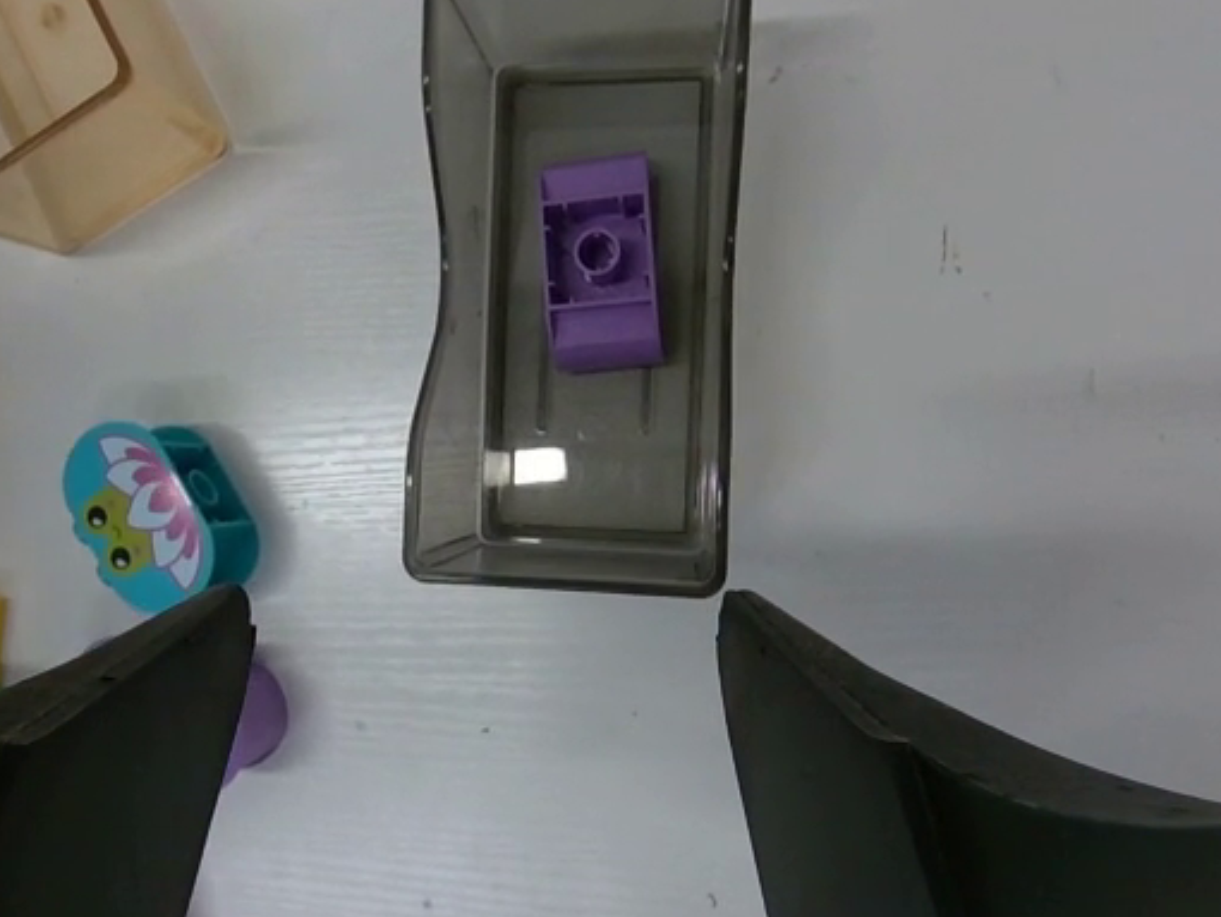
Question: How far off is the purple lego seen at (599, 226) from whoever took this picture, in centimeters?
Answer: about 27.6 cm

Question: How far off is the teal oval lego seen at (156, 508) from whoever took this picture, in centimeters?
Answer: about 28.7 cm

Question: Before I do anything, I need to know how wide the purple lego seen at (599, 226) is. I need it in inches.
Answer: about 1.2 in

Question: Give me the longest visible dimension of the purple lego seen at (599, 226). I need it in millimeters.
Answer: about 59 mm

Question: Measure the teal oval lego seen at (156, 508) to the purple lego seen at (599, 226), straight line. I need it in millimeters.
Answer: about 158 mm

